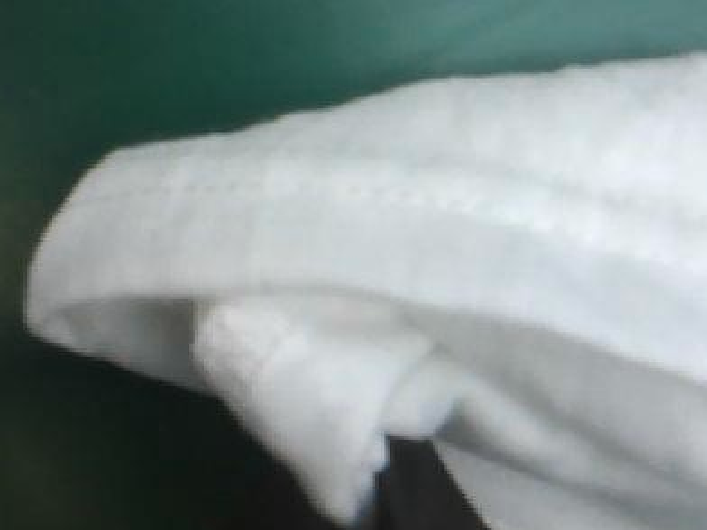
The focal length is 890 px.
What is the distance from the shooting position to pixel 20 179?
0.359 ft

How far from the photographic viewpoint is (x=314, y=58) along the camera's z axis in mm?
110

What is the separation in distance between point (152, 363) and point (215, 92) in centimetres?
3.6

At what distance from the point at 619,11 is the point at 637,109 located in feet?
0.041

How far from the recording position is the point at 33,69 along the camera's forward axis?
10.7 cm

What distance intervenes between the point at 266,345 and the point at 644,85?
0.058m

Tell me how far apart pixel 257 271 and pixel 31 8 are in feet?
0.134

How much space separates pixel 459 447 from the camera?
120mm

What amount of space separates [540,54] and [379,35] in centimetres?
2.1

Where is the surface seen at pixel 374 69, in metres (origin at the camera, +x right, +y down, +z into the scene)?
(0.003, -0.024, 0.111)

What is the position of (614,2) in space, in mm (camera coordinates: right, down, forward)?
(33, -33, 111)

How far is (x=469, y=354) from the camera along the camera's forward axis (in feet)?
0.367

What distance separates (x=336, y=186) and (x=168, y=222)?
21mm

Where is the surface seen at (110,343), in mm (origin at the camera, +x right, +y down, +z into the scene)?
(-31, 10, 113)

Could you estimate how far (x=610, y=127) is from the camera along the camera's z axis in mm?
113

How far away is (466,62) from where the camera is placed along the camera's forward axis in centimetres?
11.2

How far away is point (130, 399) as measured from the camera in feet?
0.392

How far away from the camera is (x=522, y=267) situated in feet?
0.357
